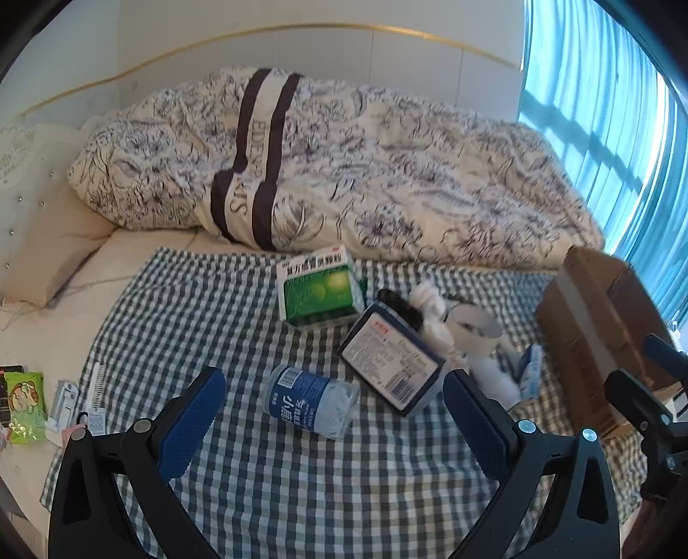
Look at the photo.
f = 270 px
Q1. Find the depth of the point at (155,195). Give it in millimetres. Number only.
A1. 437

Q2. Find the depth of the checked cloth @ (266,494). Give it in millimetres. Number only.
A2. 209

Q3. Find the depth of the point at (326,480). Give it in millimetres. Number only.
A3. 224

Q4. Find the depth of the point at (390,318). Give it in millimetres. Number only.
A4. 300

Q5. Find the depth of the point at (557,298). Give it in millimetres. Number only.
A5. 312

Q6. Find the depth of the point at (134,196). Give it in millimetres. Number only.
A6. 441

